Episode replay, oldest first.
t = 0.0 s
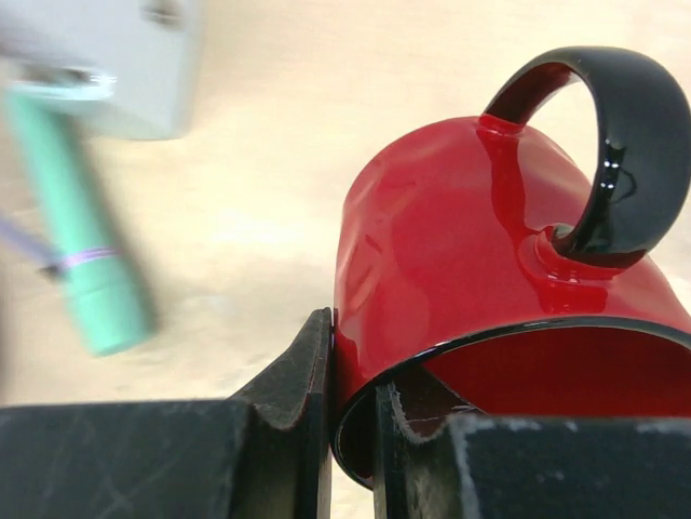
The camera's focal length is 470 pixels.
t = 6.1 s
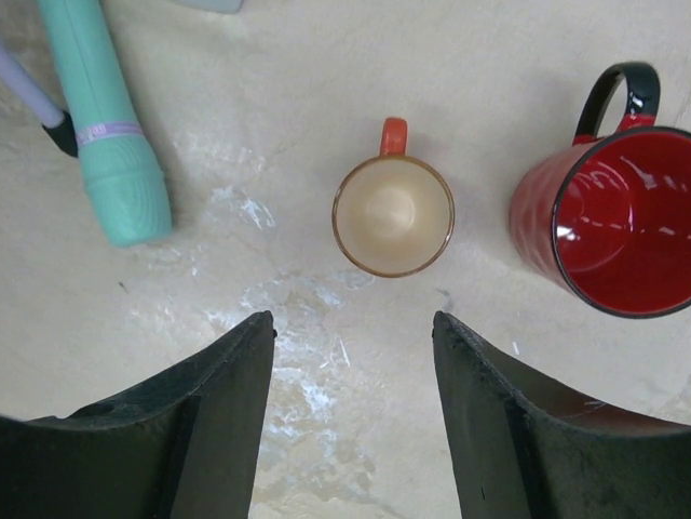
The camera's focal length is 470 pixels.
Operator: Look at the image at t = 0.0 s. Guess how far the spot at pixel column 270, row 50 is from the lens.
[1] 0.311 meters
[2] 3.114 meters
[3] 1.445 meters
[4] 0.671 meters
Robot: 1
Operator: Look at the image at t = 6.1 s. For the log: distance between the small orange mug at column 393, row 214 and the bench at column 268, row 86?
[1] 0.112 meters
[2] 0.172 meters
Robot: 1
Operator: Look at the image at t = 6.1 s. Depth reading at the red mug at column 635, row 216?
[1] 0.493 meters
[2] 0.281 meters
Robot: 2
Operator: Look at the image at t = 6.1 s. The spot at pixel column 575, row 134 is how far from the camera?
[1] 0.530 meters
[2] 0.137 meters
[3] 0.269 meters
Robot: 3
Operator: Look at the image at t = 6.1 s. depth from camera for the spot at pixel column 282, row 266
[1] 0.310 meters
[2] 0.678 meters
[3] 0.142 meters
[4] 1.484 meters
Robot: 1
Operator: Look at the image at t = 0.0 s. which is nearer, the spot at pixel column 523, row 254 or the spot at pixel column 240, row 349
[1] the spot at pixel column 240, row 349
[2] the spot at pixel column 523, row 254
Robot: 2
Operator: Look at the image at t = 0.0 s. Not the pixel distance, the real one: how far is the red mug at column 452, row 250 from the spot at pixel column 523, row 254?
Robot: 0.015 meters.
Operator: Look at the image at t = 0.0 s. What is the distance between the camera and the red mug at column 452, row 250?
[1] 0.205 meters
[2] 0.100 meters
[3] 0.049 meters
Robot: 2
